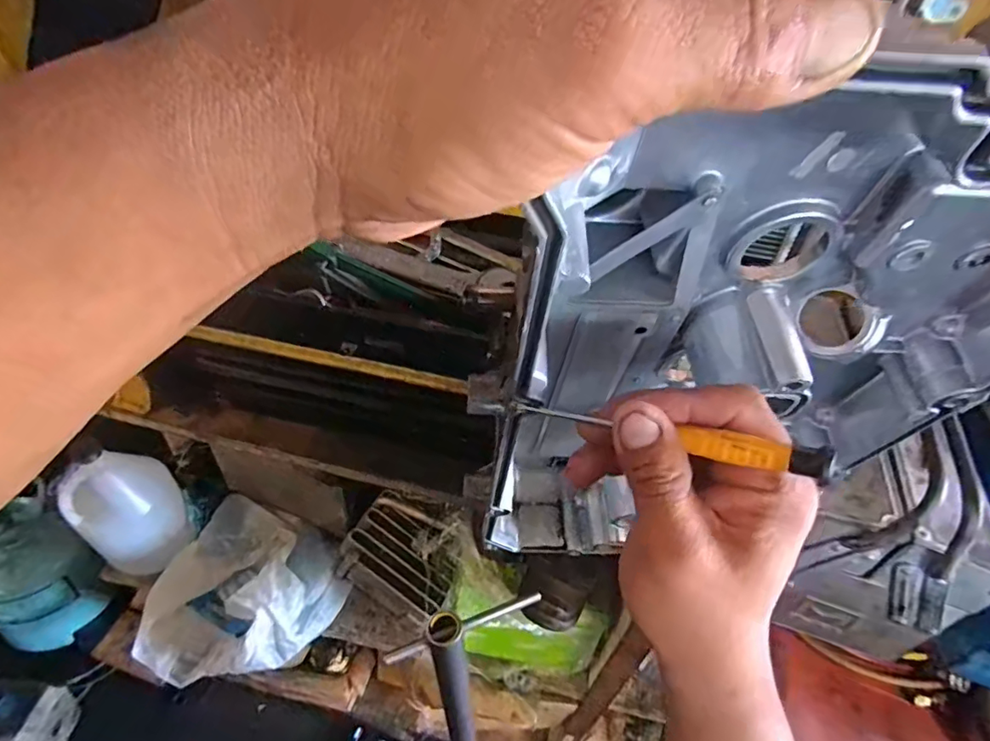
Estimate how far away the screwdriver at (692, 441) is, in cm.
22.3
